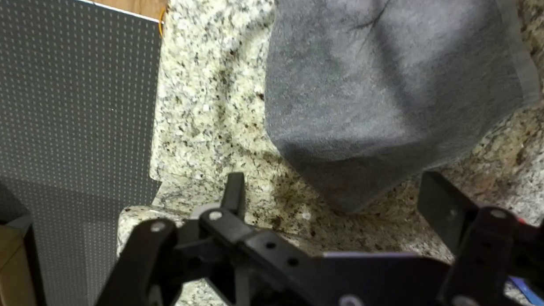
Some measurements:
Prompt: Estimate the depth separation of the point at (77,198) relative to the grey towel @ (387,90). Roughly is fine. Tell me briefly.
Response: Roughly 134 cm farther from the camera.

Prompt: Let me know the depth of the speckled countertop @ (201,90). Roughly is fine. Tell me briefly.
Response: 42 cm or so.

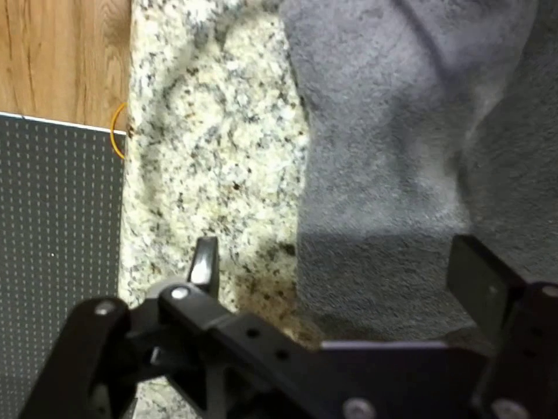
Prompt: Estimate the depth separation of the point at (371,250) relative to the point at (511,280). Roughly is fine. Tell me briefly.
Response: Roughly 16 cm farther from the camera.

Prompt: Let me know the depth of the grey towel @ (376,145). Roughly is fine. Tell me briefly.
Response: 25 cm or so.

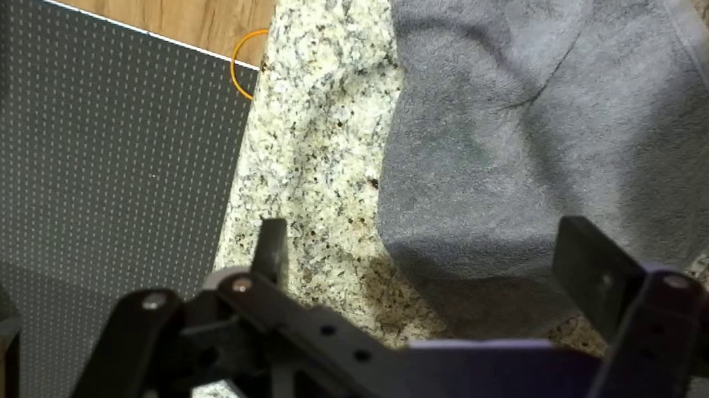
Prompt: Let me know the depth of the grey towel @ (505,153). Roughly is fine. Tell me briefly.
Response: 43 cm or so.

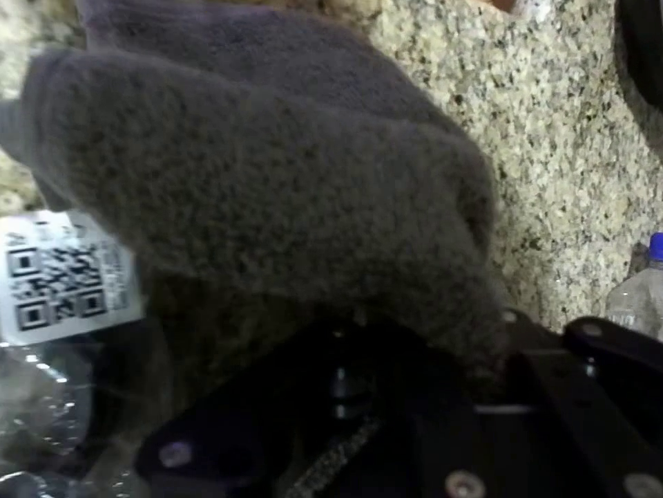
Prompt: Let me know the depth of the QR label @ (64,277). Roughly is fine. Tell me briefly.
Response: 20 cm or so.

